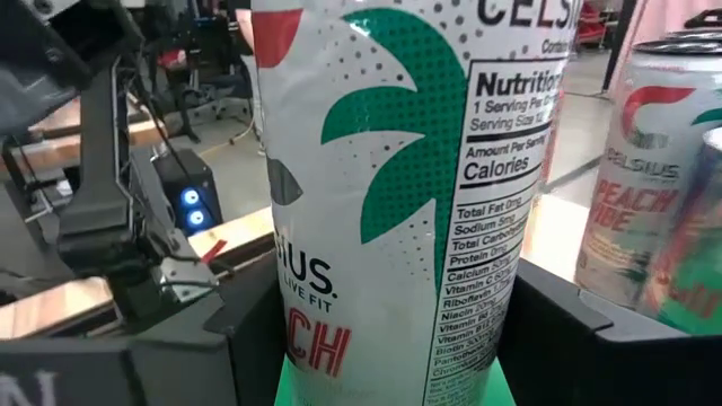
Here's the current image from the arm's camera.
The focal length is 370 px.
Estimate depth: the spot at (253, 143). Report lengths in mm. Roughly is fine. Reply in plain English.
Seen from the camera, the spot at (253, 143) lies at a depth of 3447 mm.
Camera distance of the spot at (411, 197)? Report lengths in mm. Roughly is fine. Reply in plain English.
The spot at (411, 197) is at a depth of 56 mm.
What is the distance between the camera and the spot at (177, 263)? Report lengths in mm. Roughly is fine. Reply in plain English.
From where the picture was taken, the spot at (177, 263) is about 488 mm away.
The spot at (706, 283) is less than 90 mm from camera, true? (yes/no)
no
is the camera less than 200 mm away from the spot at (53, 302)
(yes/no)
no
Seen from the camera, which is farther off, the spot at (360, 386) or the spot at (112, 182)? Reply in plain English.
Measured from the camera, the farther of the spot at (360, 386) and the spot at (112, 182) is the spot at (112, 182).
